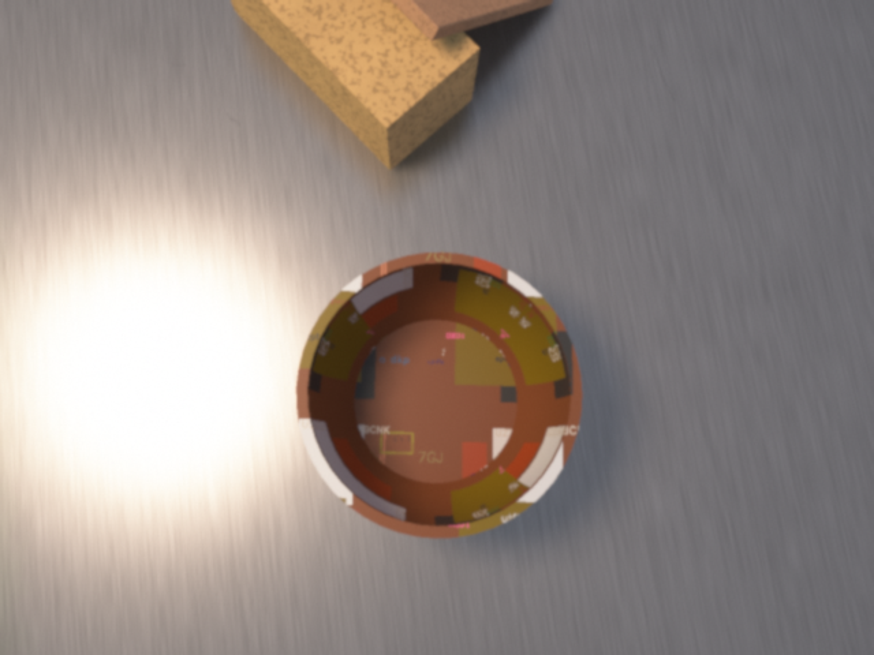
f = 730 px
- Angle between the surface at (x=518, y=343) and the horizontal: 64 deg
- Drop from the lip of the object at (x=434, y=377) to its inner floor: 5 centimeters
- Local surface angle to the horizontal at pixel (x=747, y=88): 0 deg
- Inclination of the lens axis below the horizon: 80 deg
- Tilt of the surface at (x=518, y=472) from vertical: 18 deg
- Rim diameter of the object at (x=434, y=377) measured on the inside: 10 centimeters
